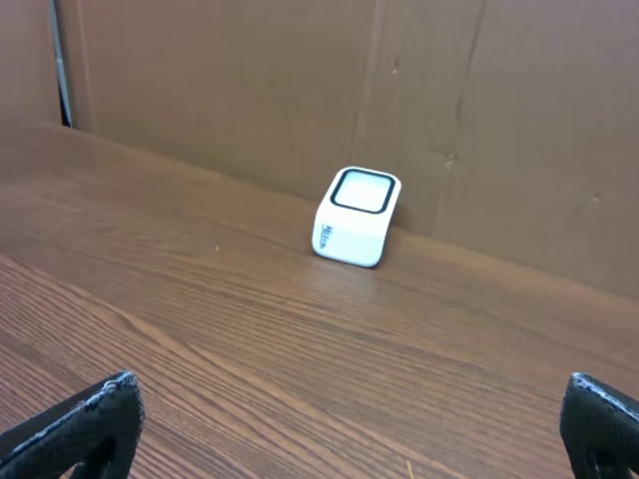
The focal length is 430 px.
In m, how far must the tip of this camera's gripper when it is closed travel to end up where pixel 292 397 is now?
0.257

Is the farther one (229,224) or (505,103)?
(229,224)

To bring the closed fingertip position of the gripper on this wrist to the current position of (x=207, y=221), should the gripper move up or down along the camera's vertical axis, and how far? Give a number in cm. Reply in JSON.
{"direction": "up", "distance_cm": 5.9}

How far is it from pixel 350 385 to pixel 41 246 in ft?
1.250

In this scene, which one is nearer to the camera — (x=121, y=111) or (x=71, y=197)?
(x=71, y=197)

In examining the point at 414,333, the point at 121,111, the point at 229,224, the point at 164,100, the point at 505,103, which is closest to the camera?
the point at 414,333

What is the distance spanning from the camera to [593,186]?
51.3 cm

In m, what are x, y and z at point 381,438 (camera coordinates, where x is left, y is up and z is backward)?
(-0.045, -0.143, -0.307)

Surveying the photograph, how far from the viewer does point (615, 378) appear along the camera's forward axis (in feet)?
1.270

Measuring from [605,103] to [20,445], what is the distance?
591mm

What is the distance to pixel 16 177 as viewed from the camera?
671 millimetres

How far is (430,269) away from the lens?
0.545 m

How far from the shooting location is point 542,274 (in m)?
0.561

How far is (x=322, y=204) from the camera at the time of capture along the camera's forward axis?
0.537 meters

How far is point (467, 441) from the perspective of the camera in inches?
12.20

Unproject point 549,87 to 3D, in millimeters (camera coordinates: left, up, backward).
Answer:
(-279, 185, -502)

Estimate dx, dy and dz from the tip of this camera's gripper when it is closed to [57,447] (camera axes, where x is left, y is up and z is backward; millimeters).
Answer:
(48, 1, 23)

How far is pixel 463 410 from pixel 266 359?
16.6 cm

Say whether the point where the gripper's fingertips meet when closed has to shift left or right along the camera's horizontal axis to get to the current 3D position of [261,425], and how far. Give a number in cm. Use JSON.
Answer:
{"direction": "left", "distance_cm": 4.7}

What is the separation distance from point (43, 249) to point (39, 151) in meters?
0.387

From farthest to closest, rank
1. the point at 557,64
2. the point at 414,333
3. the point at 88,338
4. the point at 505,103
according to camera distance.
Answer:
the point at 505,103 > the point at 557,64 > the point at 414,333 > the point at 88,338

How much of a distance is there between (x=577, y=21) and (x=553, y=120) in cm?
11.0

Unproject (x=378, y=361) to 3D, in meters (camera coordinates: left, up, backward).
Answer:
(-0.053, -0.108, -0.381)

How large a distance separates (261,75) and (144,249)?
1.147 feet

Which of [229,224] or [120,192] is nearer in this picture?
[229,224]

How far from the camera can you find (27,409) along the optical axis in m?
0.306

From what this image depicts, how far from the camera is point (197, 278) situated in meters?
0.472
